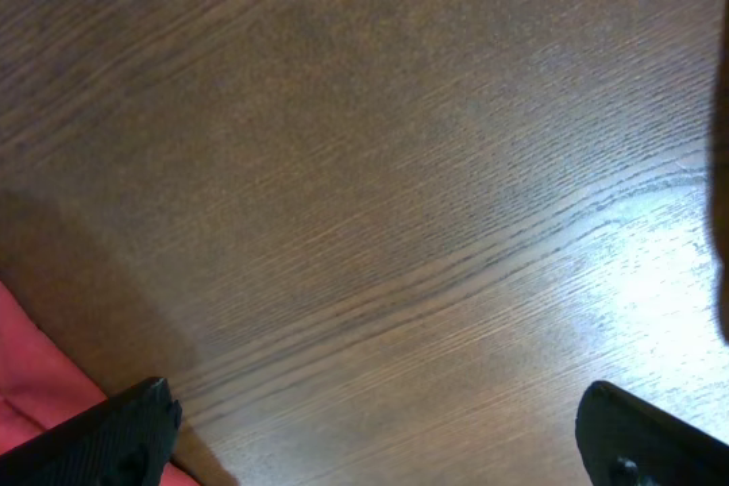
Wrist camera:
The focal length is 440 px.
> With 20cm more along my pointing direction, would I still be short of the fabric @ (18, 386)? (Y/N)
N.
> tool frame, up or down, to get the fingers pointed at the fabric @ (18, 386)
down
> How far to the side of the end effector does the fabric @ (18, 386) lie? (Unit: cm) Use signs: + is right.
-17.2
